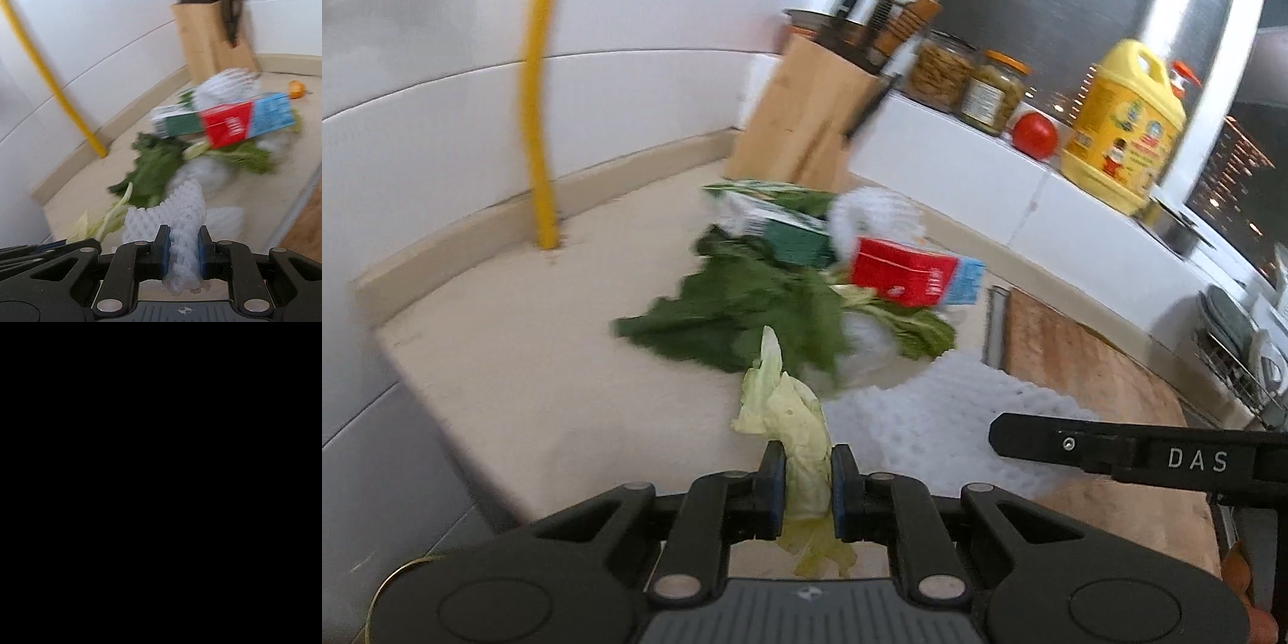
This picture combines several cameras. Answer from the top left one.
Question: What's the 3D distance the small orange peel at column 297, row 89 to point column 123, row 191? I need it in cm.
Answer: 34.0

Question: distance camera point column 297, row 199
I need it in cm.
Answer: 24.5

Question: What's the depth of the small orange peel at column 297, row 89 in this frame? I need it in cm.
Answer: 36.8

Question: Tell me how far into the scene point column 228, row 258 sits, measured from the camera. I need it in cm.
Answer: 8.7

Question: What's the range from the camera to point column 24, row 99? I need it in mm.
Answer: 447

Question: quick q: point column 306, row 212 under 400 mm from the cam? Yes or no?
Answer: Yes

